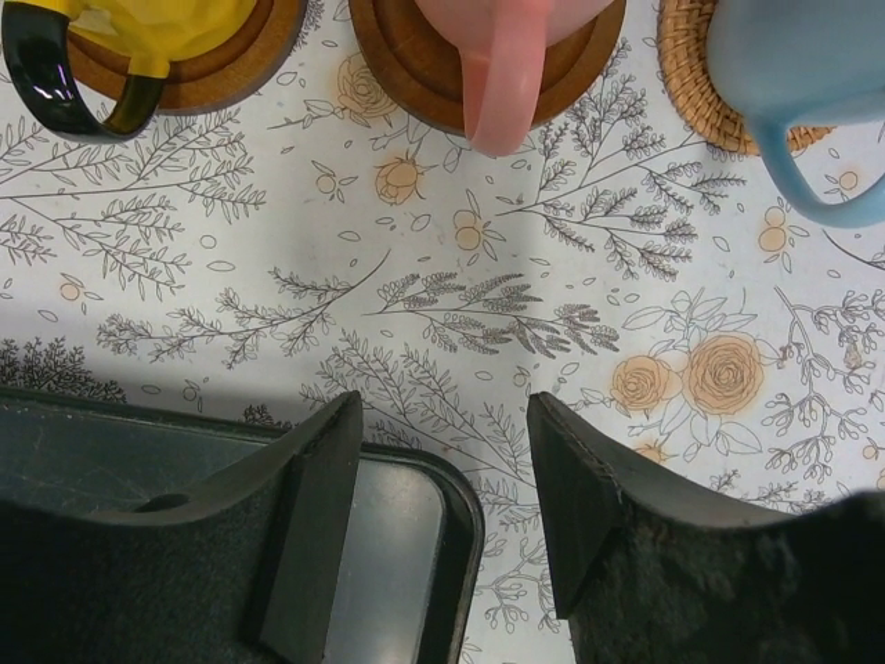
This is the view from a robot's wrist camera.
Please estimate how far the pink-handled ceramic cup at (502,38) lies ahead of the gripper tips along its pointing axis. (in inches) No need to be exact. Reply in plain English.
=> The pink-handled ceramic cup at (502,38) lies ahead of the gripper tips, along the gripper axis, by 2 in.
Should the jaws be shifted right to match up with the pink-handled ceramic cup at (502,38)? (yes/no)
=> Yes.
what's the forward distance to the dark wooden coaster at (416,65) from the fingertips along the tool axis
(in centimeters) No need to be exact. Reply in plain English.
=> The forward offset of the dark wooden coaster at (416,65) from the gripper's fingertips along the tool axis is 14 cm.
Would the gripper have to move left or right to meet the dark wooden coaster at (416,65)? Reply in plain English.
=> The dark wooden coaster at (416,65) is positioned to the gripper's left.
